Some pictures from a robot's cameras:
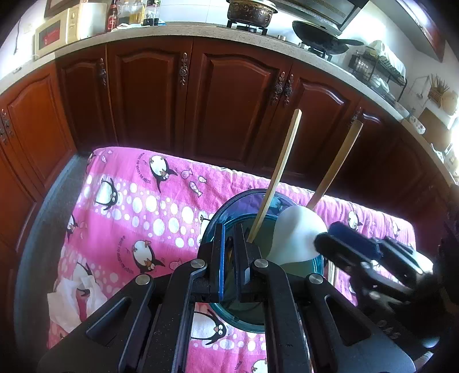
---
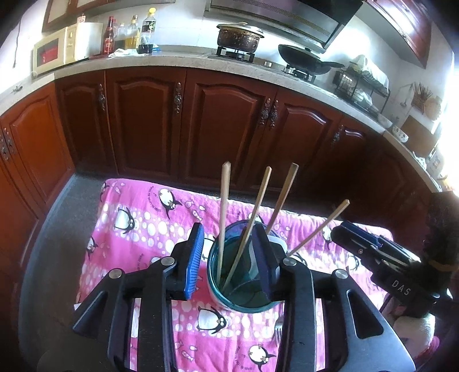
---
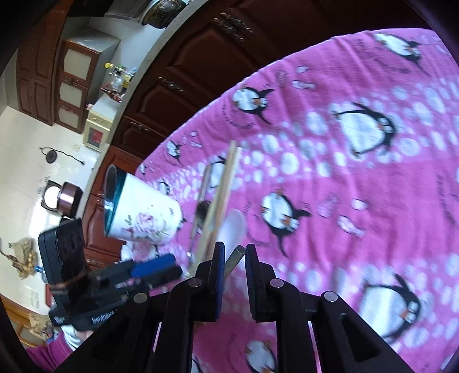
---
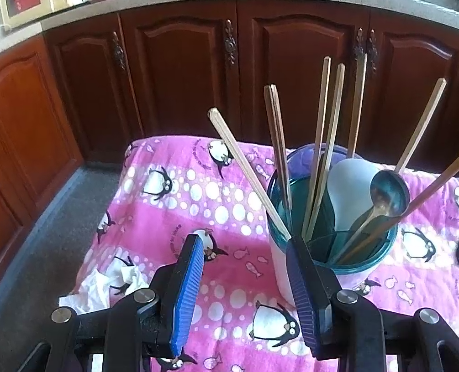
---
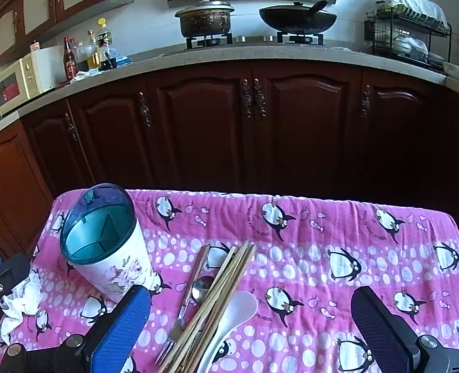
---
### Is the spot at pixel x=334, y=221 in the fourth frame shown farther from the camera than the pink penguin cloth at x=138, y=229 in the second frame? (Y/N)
N

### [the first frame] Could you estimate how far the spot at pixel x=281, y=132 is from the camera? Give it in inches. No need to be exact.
32

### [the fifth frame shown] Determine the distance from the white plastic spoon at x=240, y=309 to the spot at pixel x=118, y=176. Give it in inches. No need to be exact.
40

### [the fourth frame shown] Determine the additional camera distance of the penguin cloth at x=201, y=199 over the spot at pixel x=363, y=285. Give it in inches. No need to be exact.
4

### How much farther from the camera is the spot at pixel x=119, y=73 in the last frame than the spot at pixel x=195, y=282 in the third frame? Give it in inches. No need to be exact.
29

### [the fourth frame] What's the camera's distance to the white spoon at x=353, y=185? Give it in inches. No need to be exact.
10

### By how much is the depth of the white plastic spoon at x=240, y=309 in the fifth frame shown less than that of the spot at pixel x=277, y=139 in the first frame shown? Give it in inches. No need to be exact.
22

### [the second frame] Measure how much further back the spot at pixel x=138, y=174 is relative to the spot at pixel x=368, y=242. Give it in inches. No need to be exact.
35

